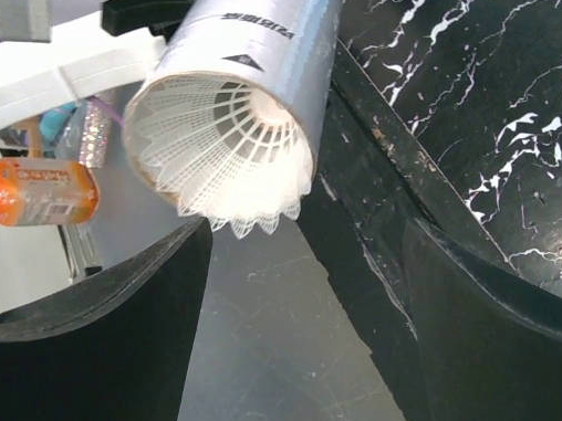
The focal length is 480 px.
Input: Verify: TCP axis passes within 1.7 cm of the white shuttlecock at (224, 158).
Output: No.
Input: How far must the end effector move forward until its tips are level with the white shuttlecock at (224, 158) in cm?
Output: Still 3.7 cm.
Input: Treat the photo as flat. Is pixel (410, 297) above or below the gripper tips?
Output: Pixel (410, 297) appears below the gripper tips in the photo.
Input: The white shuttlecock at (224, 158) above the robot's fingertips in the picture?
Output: Yes.
